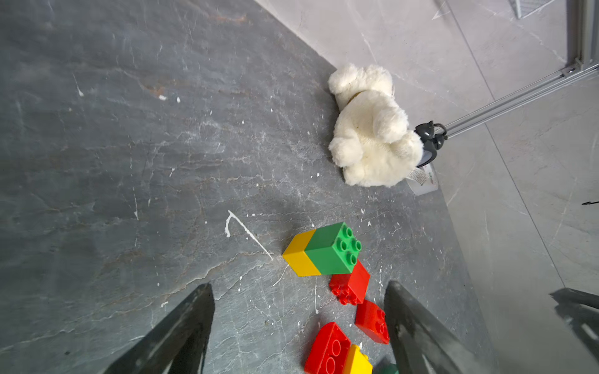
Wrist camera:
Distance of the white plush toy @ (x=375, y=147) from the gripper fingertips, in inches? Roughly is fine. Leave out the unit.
12
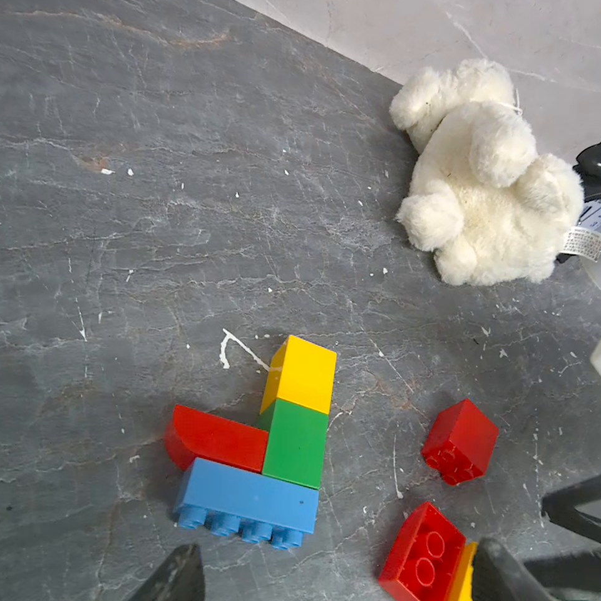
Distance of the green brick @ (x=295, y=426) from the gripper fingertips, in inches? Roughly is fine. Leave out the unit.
5
